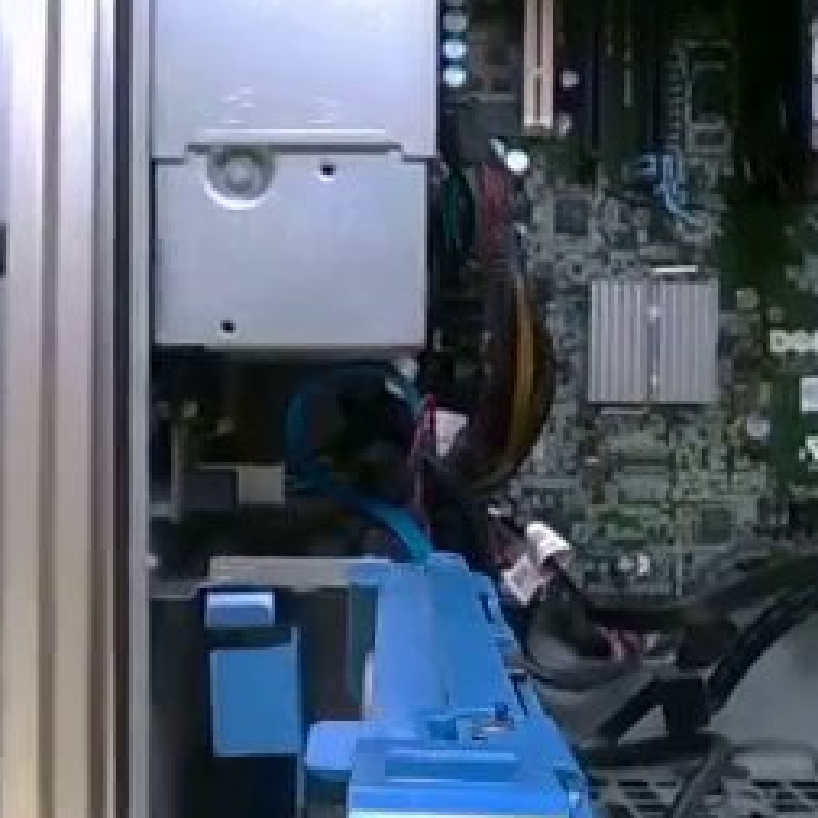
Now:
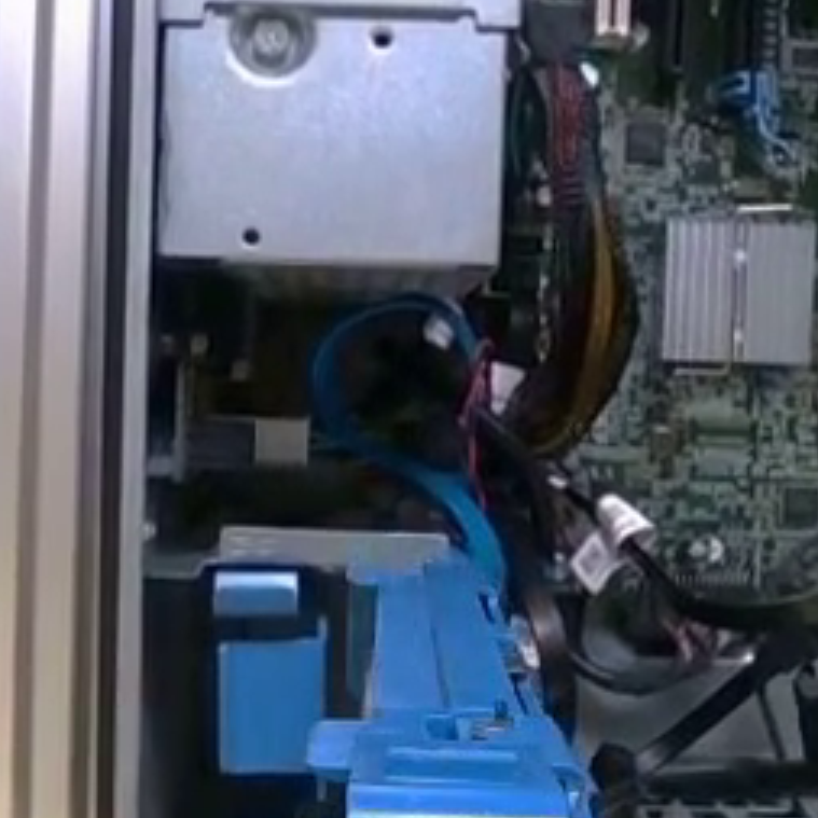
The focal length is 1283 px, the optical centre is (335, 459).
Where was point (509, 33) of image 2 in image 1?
[428, 161]
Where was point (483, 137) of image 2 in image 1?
[409, 244]
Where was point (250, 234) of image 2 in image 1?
[227, 325]
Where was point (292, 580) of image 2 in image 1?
[268, 599]
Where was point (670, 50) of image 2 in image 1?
[589, 136]
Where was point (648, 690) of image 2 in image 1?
[587, 687]
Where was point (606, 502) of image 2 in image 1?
[532, 528]
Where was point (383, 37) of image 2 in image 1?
[328, 167]
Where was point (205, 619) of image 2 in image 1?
[199, 632]
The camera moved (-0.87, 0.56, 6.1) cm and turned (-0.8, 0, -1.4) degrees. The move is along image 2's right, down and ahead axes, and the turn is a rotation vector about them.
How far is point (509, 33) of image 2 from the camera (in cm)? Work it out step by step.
Same point in image 1: (428, 161)
Lens distortion: small
Without the rotation = (428, 161) rotated by (0.8, 0, 1.4) degrees = (436, 144)
Disparity in y = 144 - 33 = 111 px
Pixels from centre = 144 - 459 = -315 px
Depth = (focal length × move down - pixels from centre × move ahead) / disparity = (1283 × 0.56 - (-315) × 6.1) / 111 = (718.48 - (-1921.5)) / 111 = 2639.98 / 111 = 23.8 cm
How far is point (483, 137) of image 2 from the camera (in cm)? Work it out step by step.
Same point in image 1: (409, 244)
Lens distortion: small
Without the rotation = (409, 244) rotated by (0.8, 0, 1.4) degrees = (415, 227)
Disparity in y = 227 - 137 = 90 px
Pixels from centre = 227 - 459 = -232 px
Depth = (focal length × move down - pixels from centre × move ahead) / disparity = (1283 × 0.56 - (-232) × 6.1) / 90 = (718.48 - (-1415.2)) / 90 = 2133.68 / 90 = 23.7 cm
